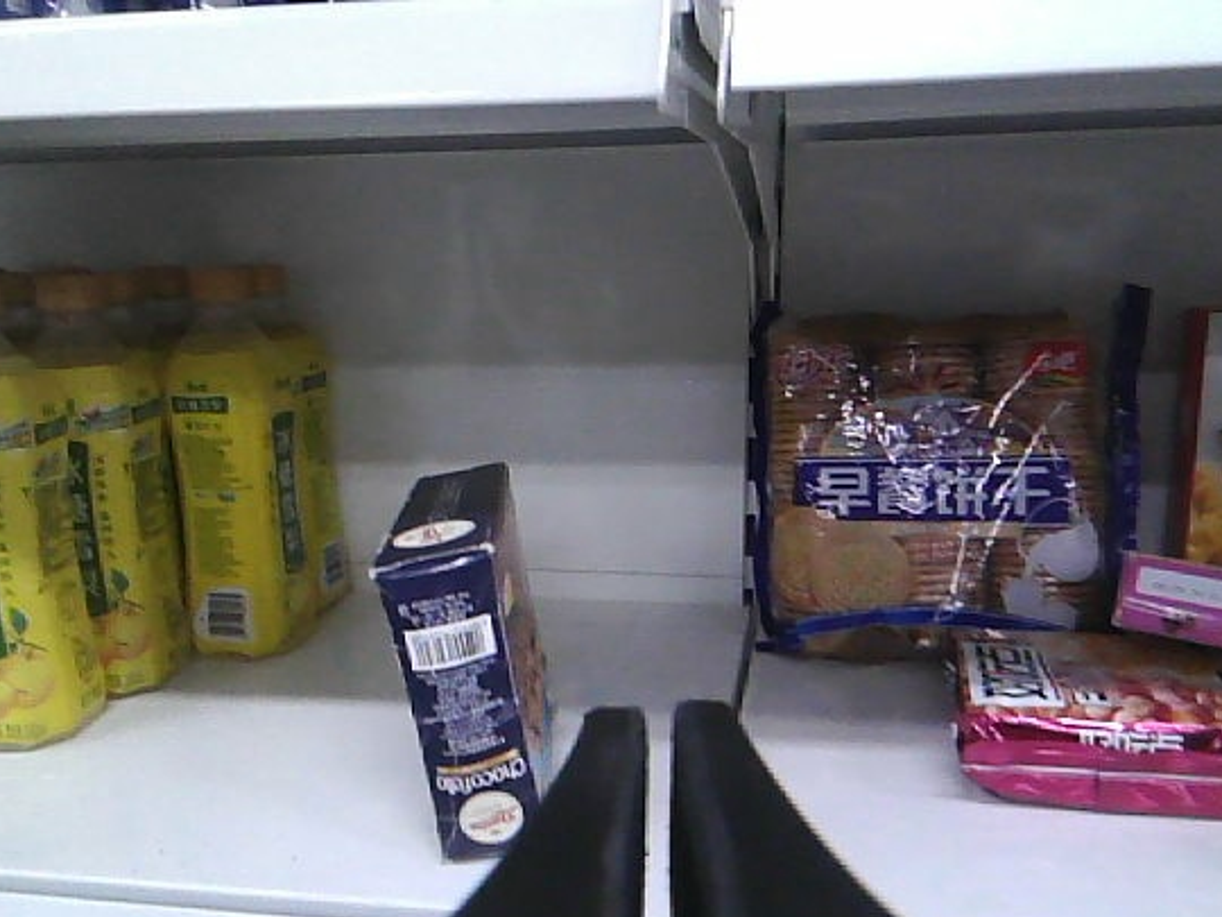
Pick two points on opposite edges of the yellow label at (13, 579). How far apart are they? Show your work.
True size ≈ 16.8 cm
Endpoints: (2, 376), (22, 746)
Apparent size = √((22 - 2)² + (746 - 376)²) = 371 px
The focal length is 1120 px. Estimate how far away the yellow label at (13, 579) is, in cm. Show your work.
Distance from the camera = focal length × true size / apparent size = 1120 × 16.8 / 371 = 50.7 cm
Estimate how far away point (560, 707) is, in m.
0.559
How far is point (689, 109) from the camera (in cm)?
32.9
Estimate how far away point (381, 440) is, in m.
0.711
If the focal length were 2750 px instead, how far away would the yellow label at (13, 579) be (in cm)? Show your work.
Distance from the camera = focal length × true size / apparent size = 2750 × 16.8 / 371 = 124.5 cm
